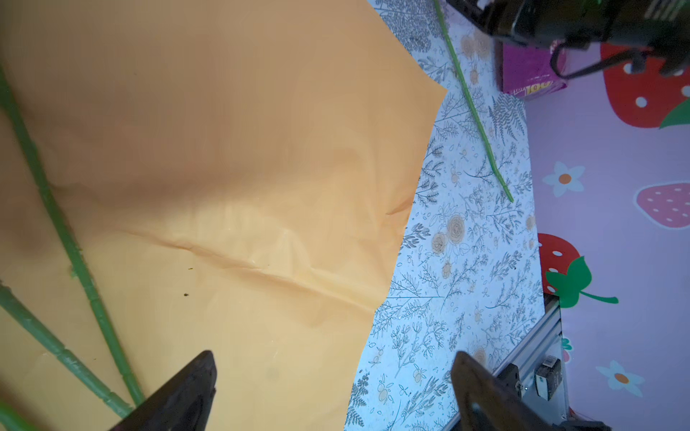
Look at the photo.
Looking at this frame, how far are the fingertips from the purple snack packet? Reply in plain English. It's 450 millimetres.
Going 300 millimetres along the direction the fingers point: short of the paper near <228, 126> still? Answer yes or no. No
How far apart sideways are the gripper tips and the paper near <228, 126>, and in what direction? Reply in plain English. 81 millimetres to the left.
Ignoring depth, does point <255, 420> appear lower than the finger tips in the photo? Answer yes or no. Yes.
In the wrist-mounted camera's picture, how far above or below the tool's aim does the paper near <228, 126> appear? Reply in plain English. I'd say 68 millimetres up.
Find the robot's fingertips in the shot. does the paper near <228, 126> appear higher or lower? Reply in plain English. In the shot, the paper near <228, 126> appears higher than the robot's fingertips.
